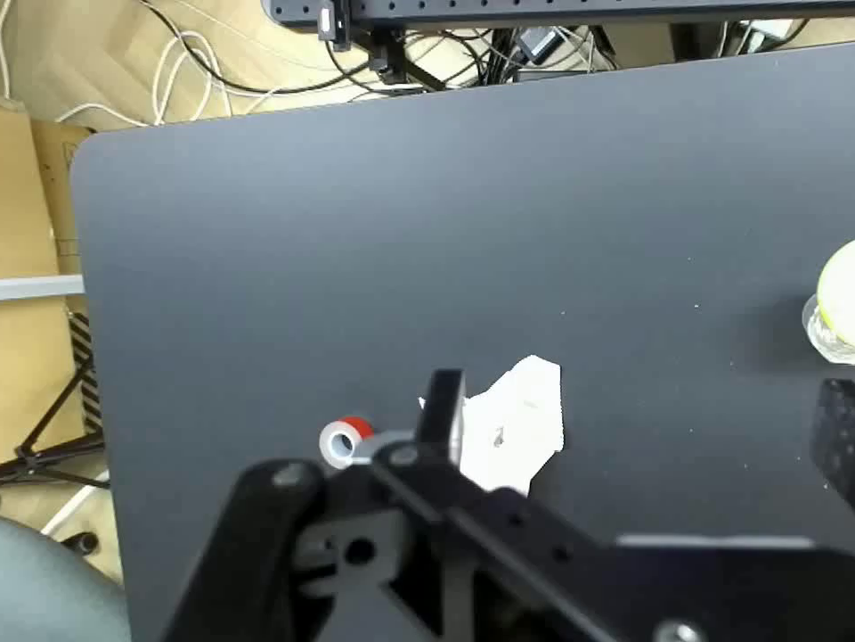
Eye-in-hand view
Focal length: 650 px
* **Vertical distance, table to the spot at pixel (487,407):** 3 cm
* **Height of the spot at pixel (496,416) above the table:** 3 cm
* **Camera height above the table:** 60 cm
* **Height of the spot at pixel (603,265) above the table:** 0 cm
